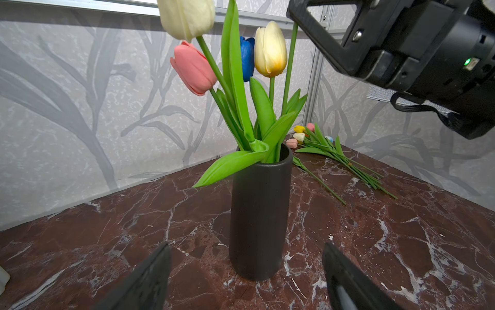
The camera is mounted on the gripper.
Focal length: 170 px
Operator: Going sideways from the left border of the picture to the pink tulip at (189, 63), would the path cross the yellow tulip at (270, 49)'s horizontal position?
Robot: no
Operator: If the camera were centred on the yellow tulip at (270, 49) and should pan to centre the pink tulip at (189, 63), which pan direction would be an error, left or right?
Robot: right
